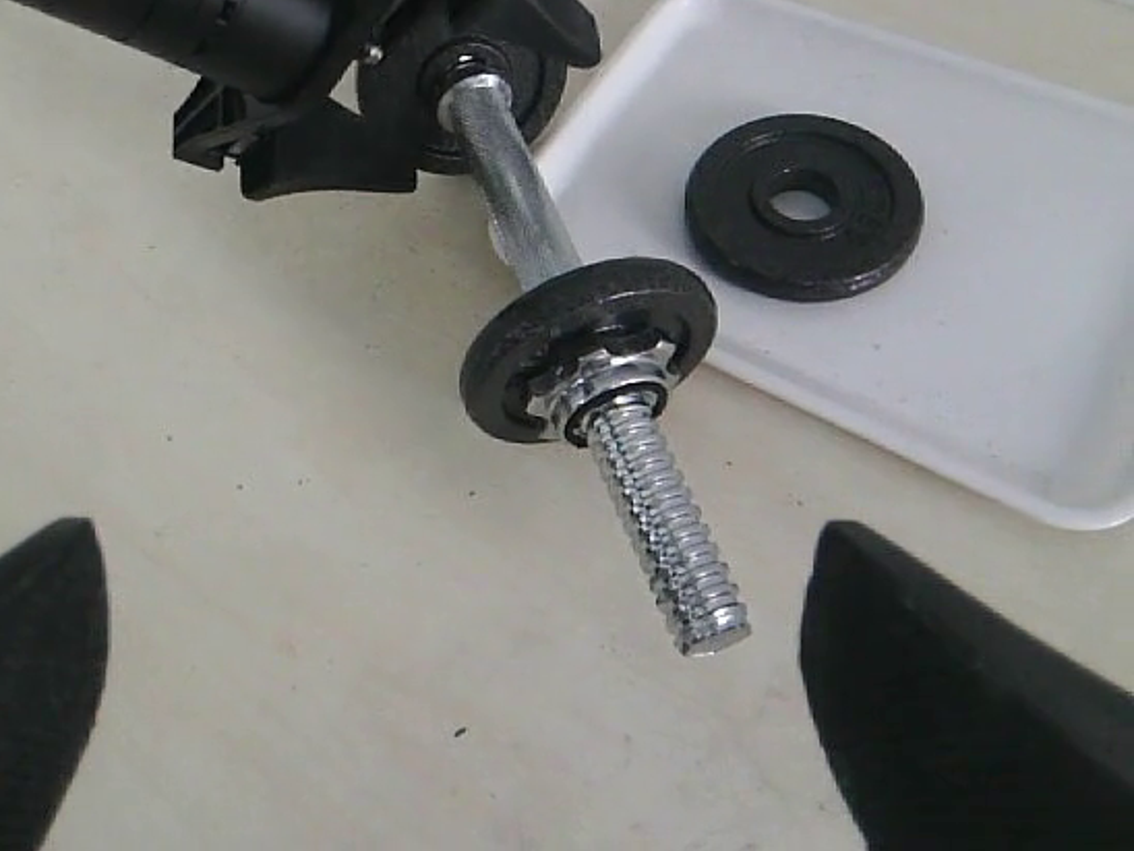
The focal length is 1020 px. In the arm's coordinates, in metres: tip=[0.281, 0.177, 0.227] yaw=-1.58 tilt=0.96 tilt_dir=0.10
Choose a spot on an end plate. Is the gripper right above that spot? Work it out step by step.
End plate: pixel (456, 77)
Going straight down, the gripper lands: below the picture
Gap right in the picture ≈ -0.029 m
Gap up in the picture ≈ 0.275 m
Picture right, in the arm's axes = (cos(yaw), sin(yaw)) = (cos(-1.58), sin(-1.58)) = (-0.009, -1.000)
Picture up, in the arm's axes = (-sin(yaw), cos(yaw)) = (1.000, -0.009)
Move = gap right × picture right + gap up × picture up = -0.029 × (-0.009, -1.000) + 0.275 × (1.000, -0.009) = (0.275, 0.027) m
New position = tip + move = (0.281, 0.177) + (0.275, 0.027) = (0.556, 0.204) m
Length of the move = √(0.275² + 0.027²) = 0.276 m
Lined up (within 0.02 m)? 0.276 ≥ 0.02, so no
